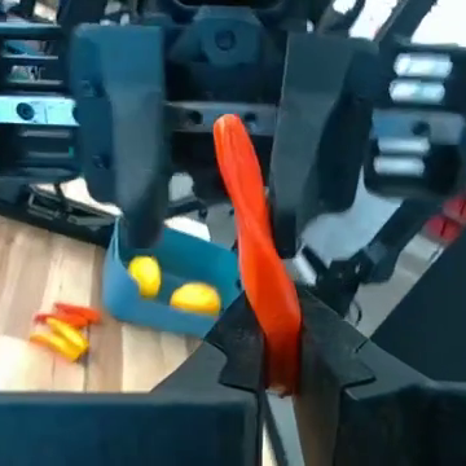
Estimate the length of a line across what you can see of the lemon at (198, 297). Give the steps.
Real size ≈ 6.5 cm
Opposite edges: (174, 292), (220, 302)
Size in pixels = √((220 - 174)² + (302 - 292)²) = 47 px
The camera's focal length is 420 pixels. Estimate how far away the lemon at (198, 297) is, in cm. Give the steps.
Distance from the camera = focal length · real size / size in pixels = 420 · 6.5 / 47 = 58.1 cm
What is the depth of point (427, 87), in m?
0.151
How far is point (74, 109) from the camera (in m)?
0.151
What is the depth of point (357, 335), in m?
0.077
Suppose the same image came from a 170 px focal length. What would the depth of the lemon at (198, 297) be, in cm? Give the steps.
Distance from the camera = focal length · real size / size in pixels = 170 · 6.5 / 47 = 23.5 cm
